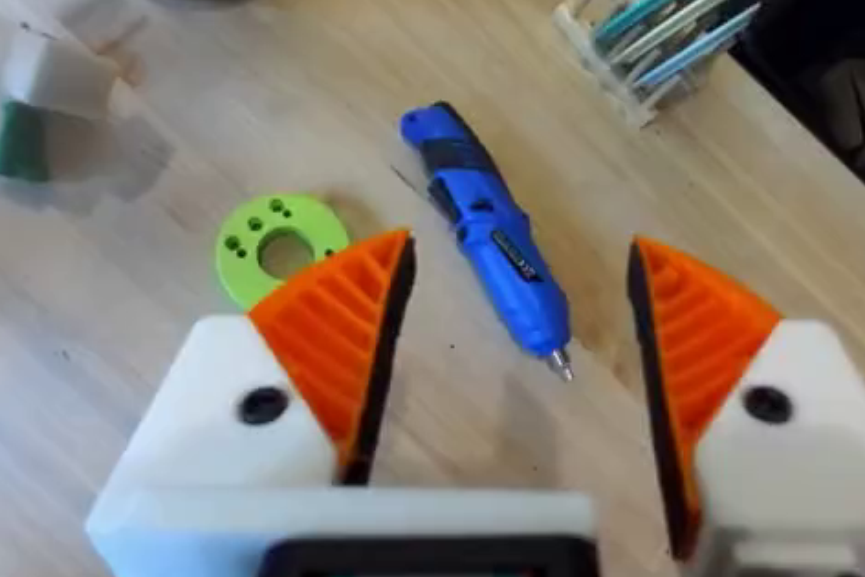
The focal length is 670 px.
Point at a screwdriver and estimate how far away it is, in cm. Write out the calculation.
Pixel: (490, 253)
Opposite edges: (420, 106), (569, 364)
Size in the image = √((569 - 420)² + (364 - 106)²) = 298 px
Real size ≈ 21.9 cm
Depth = focal length · real size / size in the image = 670 · 21.9 / 298 = 49.2 cm
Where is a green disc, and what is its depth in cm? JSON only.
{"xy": [277, 248], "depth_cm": 47.0}
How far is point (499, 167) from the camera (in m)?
0.535
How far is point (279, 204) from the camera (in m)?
0.466
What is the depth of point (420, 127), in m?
0.493
